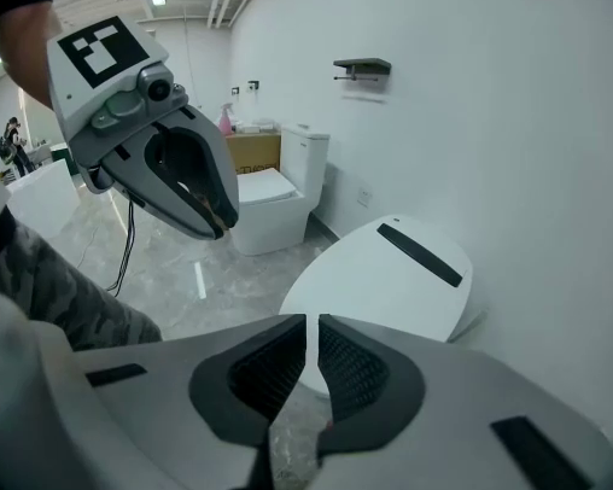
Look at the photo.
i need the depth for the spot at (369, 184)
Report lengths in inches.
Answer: approximately 34 inches
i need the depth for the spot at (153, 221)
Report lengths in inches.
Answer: approximately 50 inches
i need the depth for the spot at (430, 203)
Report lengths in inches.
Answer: approximately 25 inches
